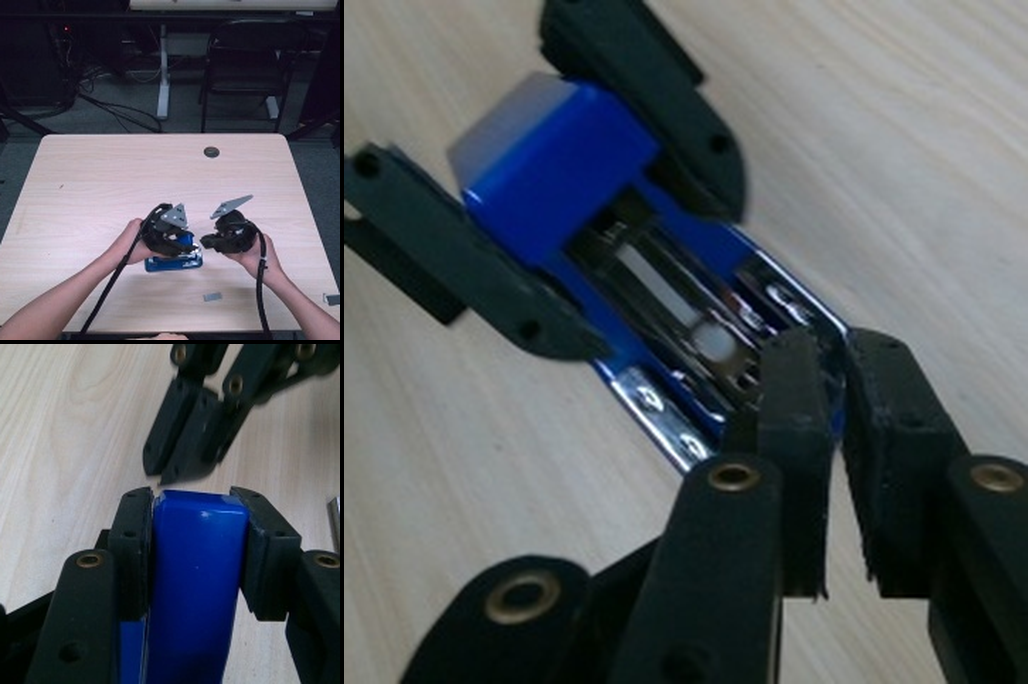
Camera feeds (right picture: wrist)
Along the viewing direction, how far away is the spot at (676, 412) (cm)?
15.8 cm

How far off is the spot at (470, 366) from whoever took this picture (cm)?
19.7 cm

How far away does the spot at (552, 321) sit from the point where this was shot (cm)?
9.0 cm

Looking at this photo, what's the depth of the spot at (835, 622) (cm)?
14.3 cm

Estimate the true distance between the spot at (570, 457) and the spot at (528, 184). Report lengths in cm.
10.7 cm

